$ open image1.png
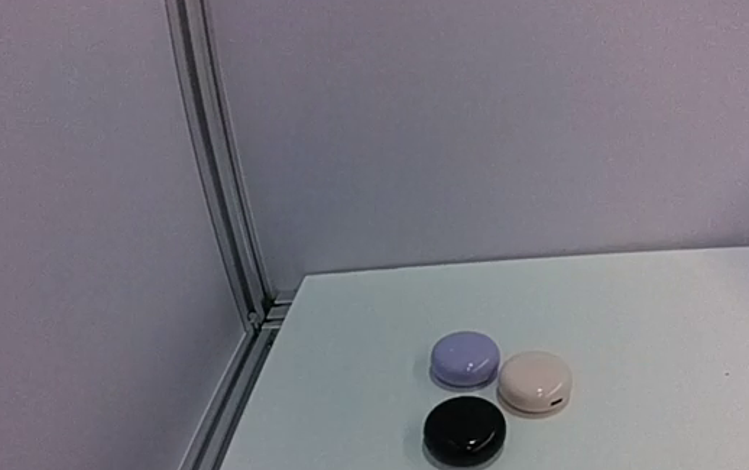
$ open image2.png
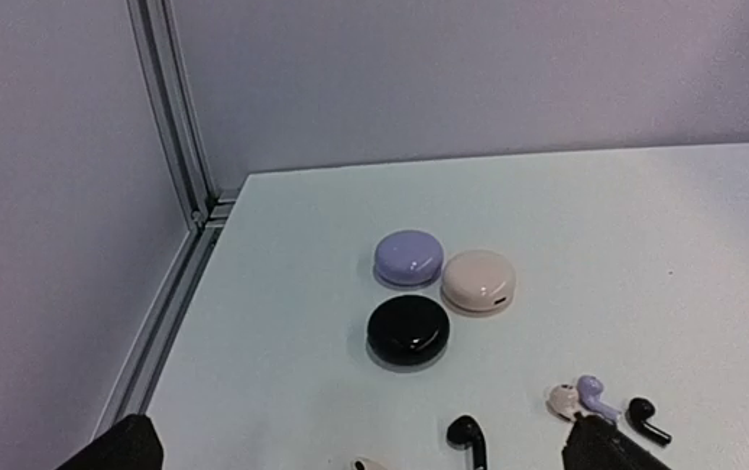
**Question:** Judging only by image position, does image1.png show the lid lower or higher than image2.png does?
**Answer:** lower

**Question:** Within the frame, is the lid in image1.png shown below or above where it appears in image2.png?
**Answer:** below

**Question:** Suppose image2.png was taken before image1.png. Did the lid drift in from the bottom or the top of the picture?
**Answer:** the top

